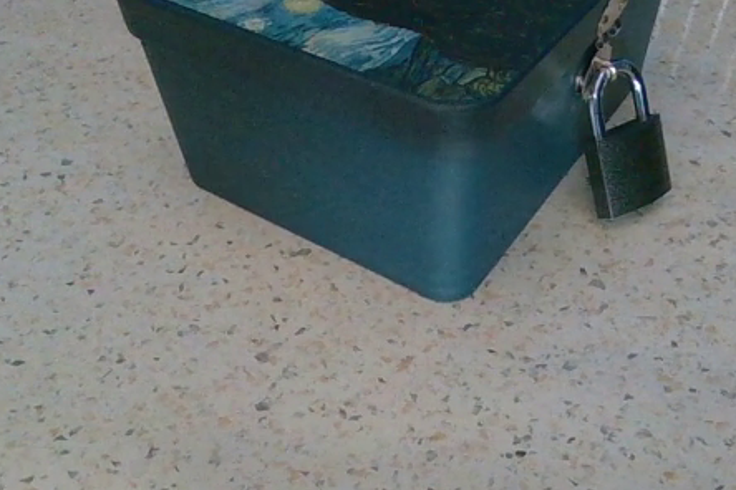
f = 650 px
Prompt: Before I go further, how long is the padlock located at x=627, y=154? Round it.
Response: About 2 inches.

Prompt: How much distance separates the camera from the padlock located at x=627, y=154? Round it.
Response: About 9 inches.

